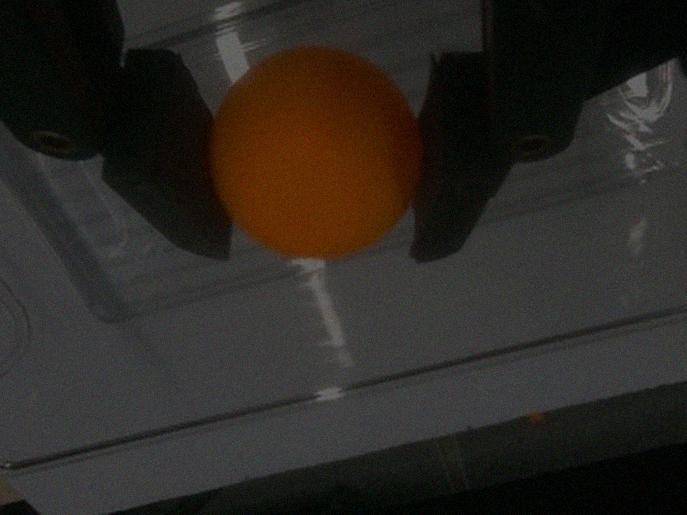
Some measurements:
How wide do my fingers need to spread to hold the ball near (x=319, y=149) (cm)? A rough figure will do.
Approx. 4 cm.
